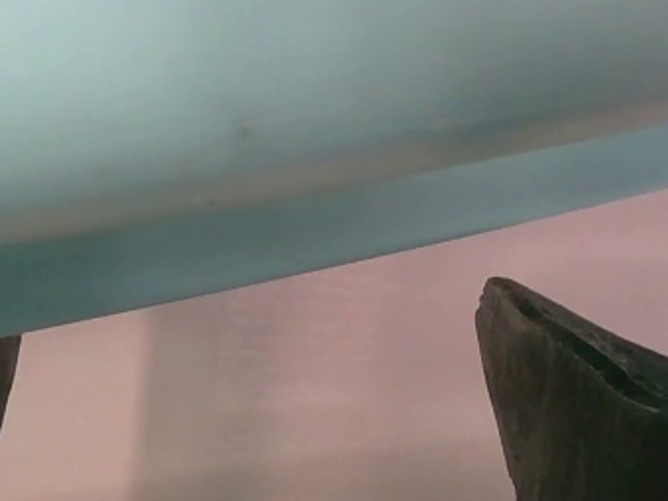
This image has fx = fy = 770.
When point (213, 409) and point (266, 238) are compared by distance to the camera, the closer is point (266, 238).
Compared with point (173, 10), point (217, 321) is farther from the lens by 14.1 cm.
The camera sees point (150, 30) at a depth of 6.6 cm.
